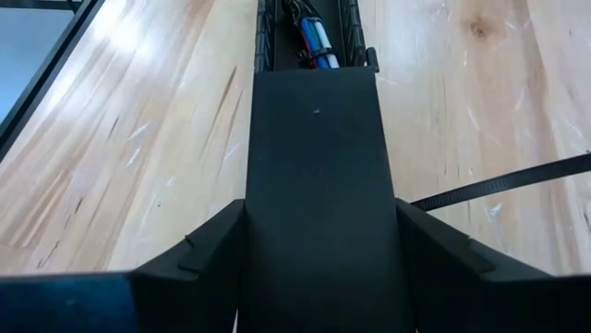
I need to line up with the flat black strip at column 314, row 185. How far sideways, in centimetres?
Around 0.4 centimeters to the left.
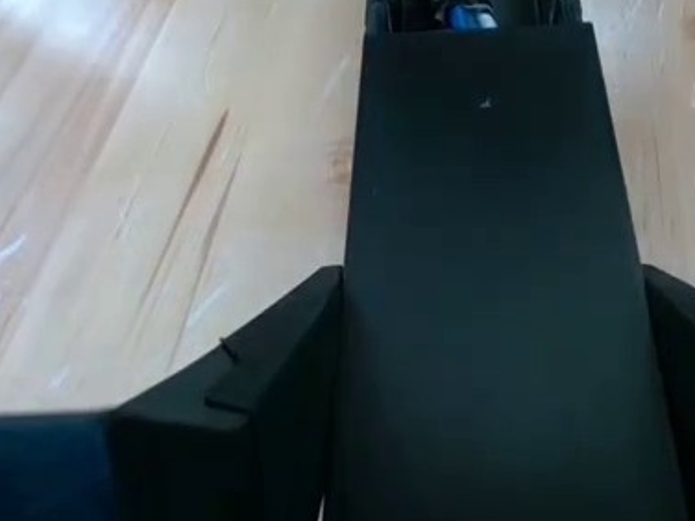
I need to line up with the flat black strip at column 487, row 241. How far sideways, in centimetres?
Around 0.2 centimeters to the left.
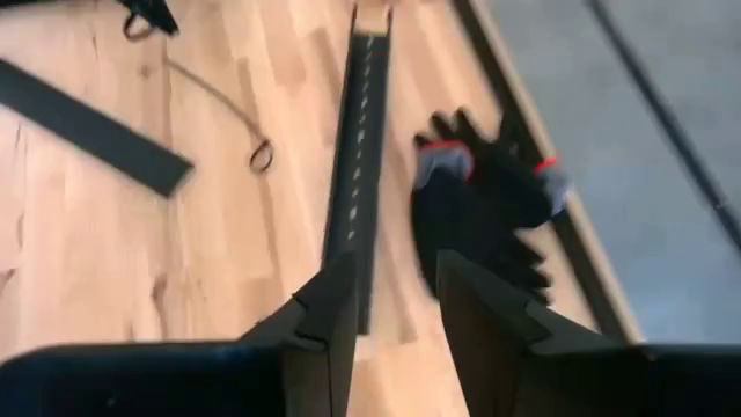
I need to line up with the gloves at column 486, row 209. How far sideways, in centimetres?
Around 11.3 centimeters to the right.
